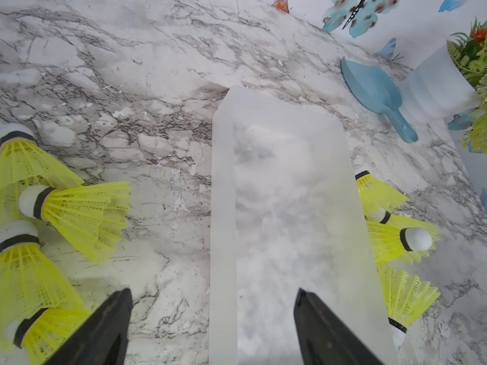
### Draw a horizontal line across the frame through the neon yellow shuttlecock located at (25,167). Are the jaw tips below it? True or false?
true

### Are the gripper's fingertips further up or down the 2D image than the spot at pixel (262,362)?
up

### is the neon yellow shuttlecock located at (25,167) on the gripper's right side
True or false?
false

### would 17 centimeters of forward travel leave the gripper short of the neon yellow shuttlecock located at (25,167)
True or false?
false

